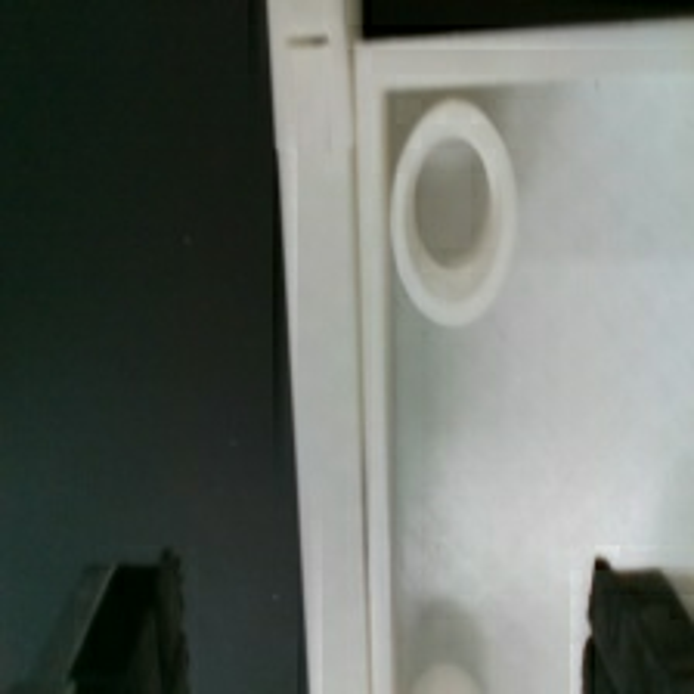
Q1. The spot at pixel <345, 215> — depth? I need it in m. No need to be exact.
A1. 0.14 metres.

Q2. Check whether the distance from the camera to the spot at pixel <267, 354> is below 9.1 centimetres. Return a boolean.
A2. False

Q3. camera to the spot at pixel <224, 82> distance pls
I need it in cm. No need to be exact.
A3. 17 centimetres.

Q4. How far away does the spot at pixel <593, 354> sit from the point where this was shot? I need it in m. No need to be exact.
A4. 0.15 metres.

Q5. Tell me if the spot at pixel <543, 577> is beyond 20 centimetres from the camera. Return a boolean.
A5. False

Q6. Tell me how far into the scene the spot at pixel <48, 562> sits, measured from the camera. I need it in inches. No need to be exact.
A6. 9 inches.

